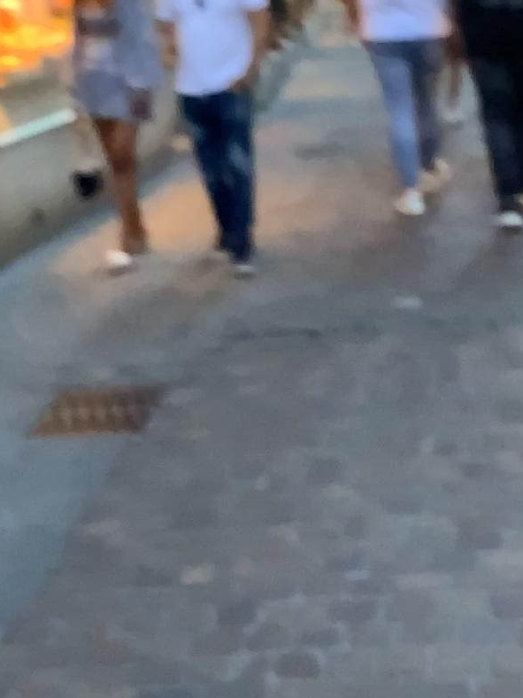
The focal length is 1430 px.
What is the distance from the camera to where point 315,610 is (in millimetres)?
3016

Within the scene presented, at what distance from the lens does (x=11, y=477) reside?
402 cm

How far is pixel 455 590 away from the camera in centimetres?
305

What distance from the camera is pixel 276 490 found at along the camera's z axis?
3.69 metres

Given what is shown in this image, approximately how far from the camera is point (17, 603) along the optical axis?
324 centimetres

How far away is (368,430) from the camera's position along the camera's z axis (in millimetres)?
4030
